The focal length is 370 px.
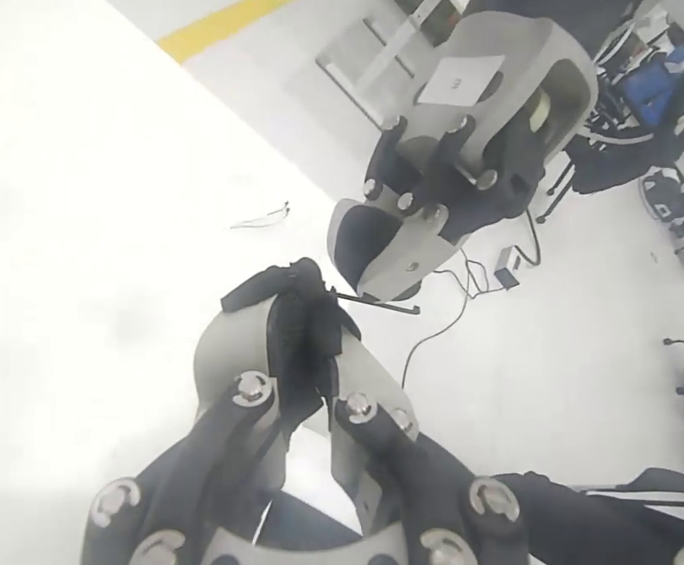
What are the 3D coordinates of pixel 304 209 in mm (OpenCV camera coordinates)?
(-56, -97, 519)

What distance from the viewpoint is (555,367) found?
223.9cm

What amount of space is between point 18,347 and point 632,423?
3.267 m

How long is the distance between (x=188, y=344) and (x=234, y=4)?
1905 millimetres

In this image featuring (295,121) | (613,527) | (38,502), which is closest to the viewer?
(38,502)

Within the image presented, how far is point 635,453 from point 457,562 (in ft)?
10.341

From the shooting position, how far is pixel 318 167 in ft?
5.347

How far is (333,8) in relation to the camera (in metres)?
2.243

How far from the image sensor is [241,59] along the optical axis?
5.265ft

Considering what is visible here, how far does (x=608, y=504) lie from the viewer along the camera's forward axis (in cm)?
86.1

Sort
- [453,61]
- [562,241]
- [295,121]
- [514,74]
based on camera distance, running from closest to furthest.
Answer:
1. [514,74]
2. [453,61]
3. [295,121]
4. [562,241]

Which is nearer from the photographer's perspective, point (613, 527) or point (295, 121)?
point (613, 527)

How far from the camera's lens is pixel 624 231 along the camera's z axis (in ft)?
13.661

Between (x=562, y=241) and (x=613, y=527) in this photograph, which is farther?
(x=562, y=241)

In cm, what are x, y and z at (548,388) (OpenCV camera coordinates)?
(110.2, 58.7, 209.7)

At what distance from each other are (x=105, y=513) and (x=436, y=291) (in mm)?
1829

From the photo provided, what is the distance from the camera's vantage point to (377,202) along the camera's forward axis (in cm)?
18.8

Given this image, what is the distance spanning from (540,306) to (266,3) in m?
2.233

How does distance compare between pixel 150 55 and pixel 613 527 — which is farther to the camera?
pixel 613 527

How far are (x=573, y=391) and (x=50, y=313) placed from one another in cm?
258.5

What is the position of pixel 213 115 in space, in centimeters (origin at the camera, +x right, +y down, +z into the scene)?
(-16.9, -21.2, 48.7)

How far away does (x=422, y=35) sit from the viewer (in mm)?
2846

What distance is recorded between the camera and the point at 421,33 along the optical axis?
9.312 ft
